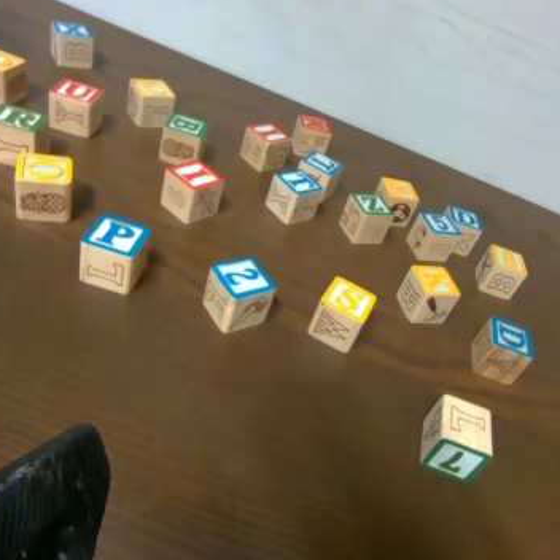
Operator: depth of the yellow block at (347, 298)
Robot: 0.323 m
Operator: Hey, is the pale-sided cube at (241, 287) within 0.1 m of your fingertips right now?
Robot: no
Operator: Is the yellow-faced cube at (503, 271) less than 0.9 m away from the gripper tips or not?
Robot: yes
